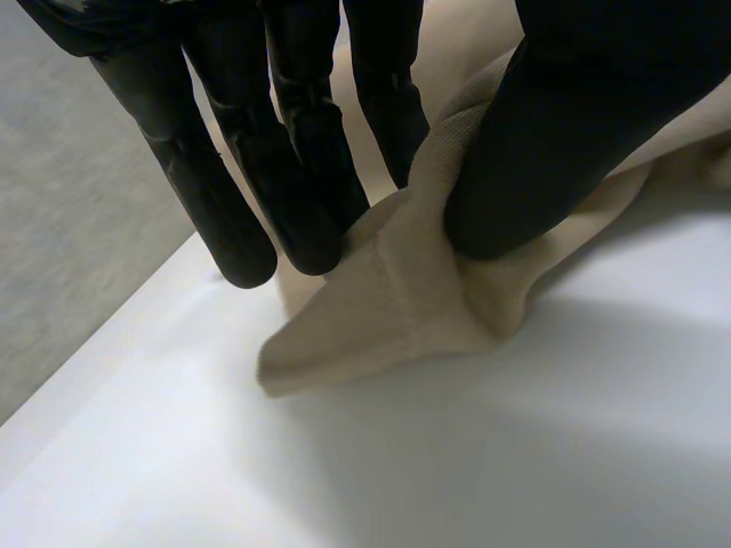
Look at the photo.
### Is the separation between point (23, 212) and the camera under 87 centimetres? Answer yes or no.
yes

### please estimate depth for point (157, 270)
In centimeters, please.
47.5 centimetres

### Say the depth of point (185, 287). In centimeters, please.
36.2 centimetres

### Find the depth of point (32, 243). In centimeters, please.
40.7 centimetres

### Please report the distance between the lens and point (109, 151). In centimeters, please.
44.6 centimetres

### Depth estimate for point (71, 152), please. In centimeters, please.
42.6 centimetres

### Checking: how far is point (197, 246) from my camera right now, in centimeters?
44.6 centimetres

